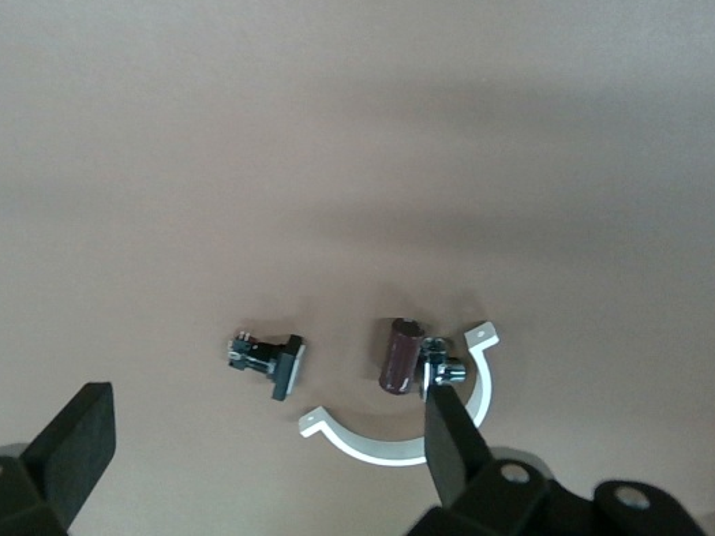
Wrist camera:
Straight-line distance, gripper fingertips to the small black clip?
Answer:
roughly 30.9cm
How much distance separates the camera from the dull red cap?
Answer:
roughly 45.2cm
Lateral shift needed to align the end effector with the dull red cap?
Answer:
9.4cm right
